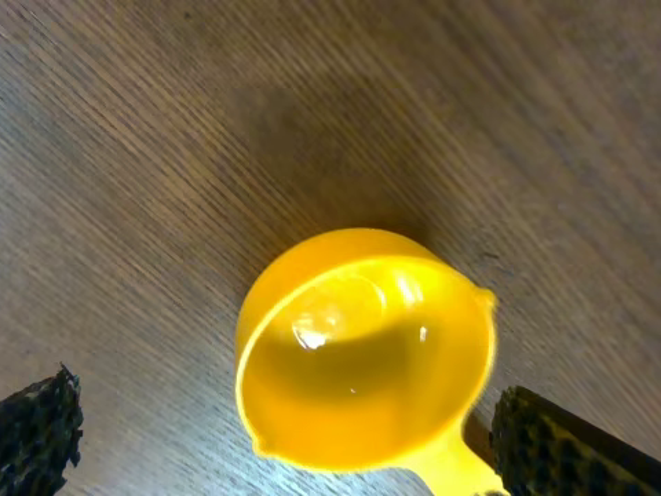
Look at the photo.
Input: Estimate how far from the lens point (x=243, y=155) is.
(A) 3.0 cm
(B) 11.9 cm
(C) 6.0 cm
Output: (B) 11.9 cm
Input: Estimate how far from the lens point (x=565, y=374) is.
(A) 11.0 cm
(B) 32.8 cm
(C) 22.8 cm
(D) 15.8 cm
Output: (D) 15.8 cm
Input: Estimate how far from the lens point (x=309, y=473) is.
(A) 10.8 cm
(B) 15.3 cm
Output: (B) 15.3 cm
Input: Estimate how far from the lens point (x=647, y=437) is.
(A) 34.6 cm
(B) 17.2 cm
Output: (B) 17.2 cm
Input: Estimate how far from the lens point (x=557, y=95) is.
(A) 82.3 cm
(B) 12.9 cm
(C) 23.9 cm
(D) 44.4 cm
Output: (B) 12.9 cm
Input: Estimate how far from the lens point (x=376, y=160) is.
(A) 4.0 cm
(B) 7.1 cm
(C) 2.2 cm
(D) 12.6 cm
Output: (D) 12.6 cm
